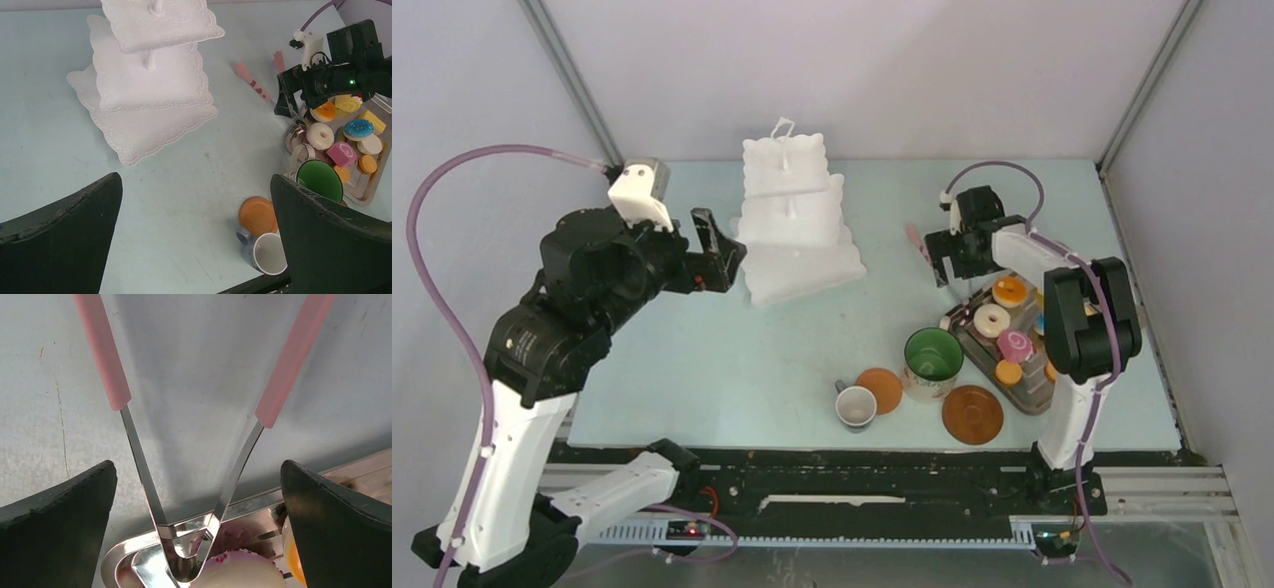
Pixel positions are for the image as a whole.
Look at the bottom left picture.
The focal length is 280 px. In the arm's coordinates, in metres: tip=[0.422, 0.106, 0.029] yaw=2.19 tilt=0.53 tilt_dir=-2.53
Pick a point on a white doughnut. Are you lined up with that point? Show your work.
White doughnut: pixel (238, 572)
Going straight down, the gripper lands at: (196, 449)
Error right in the picture ≈ 0.025 m
Error up in the picture ≈ -0.075 m
Picture right, in the arm's axes = (cos(yaw), sin(yaw)) = (cos(2.19), sin(2.19)) = (-0.580, 0.814)
Picture up, in the arm's axes = (-sin(yaw), cos(yaw)) = (-0.814, -0.580)
Move = error right * picture right + error up * picture up = 0.025 * (-0.580, 0.814) + (-0.075) * (-0.814, -0.580) = (0.047, 0.064) m
Target = tip + move = (0.422, 0.106) + (0.047, 0.064) = (0.469, 0.170) m
Length of the move = sqrt(0.047^2 + 0.064^2) = 0.079 m
Lined up (within 0.02 m)? 0.079 >= 0.02, so no
